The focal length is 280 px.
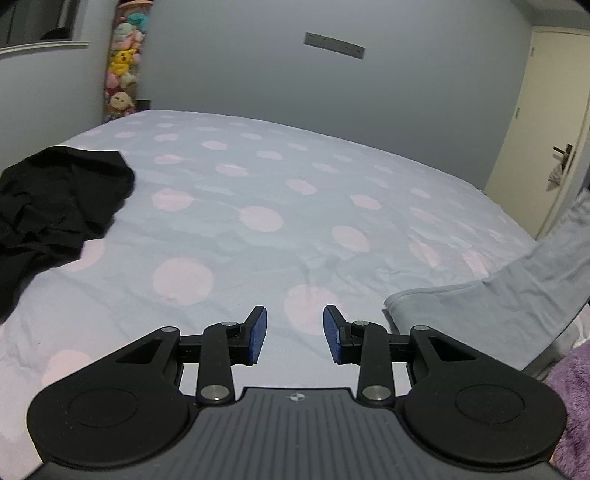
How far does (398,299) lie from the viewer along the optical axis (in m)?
0.317

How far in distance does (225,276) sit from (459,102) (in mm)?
2320

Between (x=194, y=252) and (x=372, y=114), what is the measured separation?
1901 millimetres

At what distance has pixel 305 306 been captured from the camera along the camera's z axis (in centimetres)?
30.3

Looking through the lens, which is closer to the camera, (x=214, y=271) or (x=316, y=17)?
(x=214, y=271)

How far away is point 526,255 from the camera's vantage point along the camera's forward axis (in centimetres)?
62.8

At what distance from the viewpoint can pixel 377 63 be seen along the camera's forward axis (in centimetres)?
159.9

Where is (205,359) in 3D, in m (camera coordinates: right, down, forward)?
(-0.028, 0.034, 0.076)

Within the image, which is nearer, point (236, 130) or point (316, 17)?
point (236, 130)

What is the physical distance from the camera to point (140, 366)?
65 millimetres

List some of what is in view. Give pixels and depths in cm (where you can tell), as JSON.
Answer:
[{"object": "purple fluffy fabric", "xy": [571, 406]}, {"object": "bed", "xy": [258, 191], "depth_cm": 50.7}, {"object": "crumpled black garment", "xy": [55, 207]}, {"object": "light grey garment", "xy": [516, 291], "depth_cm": 43.7}, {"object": "door", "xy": [545, 140]}]

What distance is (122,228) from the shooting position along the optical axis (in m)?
0.330

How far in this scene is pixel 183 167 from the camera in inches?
20.64

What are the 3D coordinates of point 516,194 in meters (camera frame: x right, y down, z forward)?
(1.842, -0.439, 1.723)

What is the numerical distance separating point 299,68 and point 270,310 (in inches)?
73.92

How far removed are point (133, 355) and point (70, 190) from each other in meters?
0.443

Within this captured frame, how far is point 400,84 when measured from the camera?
1678 mm

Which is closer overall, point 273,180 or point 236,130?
point 273,180
